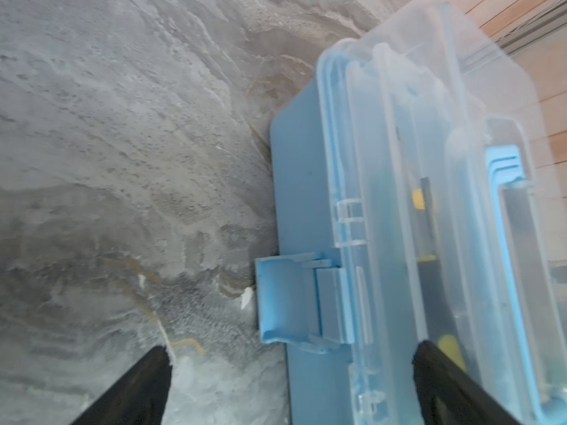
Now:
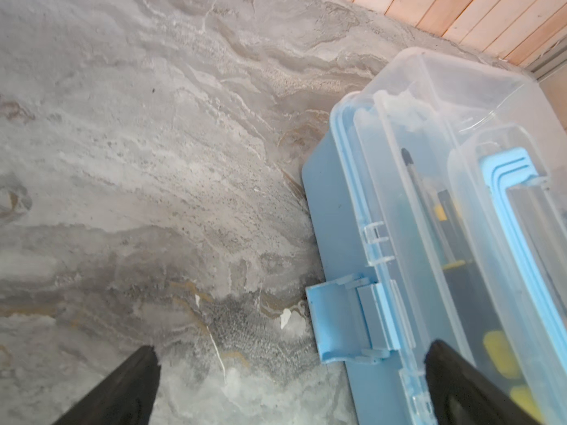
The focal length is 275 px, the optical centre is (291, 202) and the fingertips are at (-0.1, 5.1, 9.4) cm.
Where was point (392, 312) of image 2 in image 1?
[352, 303]
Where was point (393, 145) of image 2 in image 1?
[388, 112]
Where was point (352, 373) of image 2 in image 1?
[293, 358]
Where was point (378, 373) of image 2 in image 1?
[324, 363]
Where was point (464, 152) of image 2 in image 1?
[469, 135]
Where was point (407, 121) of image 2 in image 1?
[398, 91]
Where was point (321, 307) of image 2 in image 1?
[269, 282]
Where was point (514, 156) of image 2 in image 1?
[508, 153]
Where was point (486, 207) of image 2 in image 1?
[479, 203]
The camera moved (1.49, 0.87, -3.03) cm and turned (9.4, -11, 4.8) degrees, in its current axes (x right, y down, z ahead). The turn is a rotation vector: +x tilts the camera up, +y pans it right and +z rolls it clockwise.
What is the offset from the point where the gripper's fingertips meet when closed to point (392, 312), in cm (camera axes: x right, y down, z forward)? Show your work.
Same point in image 1: (352, 303)
Lens distortion: small
Corrected for the turn = (352, 303) rotated by (-9.4, 11, -4.8) degrees = (430, 359)
Parallax in y = 359 − 312 = 47 px
Pixels from centre = 359 − 202 = 157 px
Depth = (focal length × move down − pixels from centre × move ahead) / parallax = (275 × 0.87 − 157 × (-3.03)) / 47 = (239.25 − (-475.71)) / 47 = 714.96 / 47 = 15.2 cm
Right of the camera ≈ 5.6 cm
Down from the camera ≈ 5.7 cm
From the fingertips = (right, down, depth) − fingertips = (5.6, 5.7, 15.2) − (-0.1, 5.1, 9.4) = (5.7, 0.6, 5.8) cm
Is that point where the fingertips would close? no
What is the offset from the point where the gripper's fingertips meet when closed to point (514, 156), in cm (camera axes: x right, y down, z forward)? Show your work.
Same point in image 1: (508, 153)
Lens distortion: small
Corrected for the turn = (508, 153) rotated by (-9.4, 11, -4.8) degrees = (599, 170)
Parallax in x = 599 − 514 = 85 px
Pixels from centre = 599 − 291 = 308 px
Depth = (focal length × move right − pixels from centre × move ahead) / parallax = (275 × 1.49 − 308 × (-3.03)) / 85 = (409.75 − (-933.24)) / 85 = 1342.99 / 85 = 15.8 cm
Right of the camera ≈ 12.9 cm
Down from the camera ≈ -2.5 cm
From the fingertips = (right, down, depth) − fingertips = (12.9, -2.5, 15.8) − (-0.1, 5.1, 9.4) = (13.0, -7.6, 6.4) cm
Is that point where the fingertips would close? no
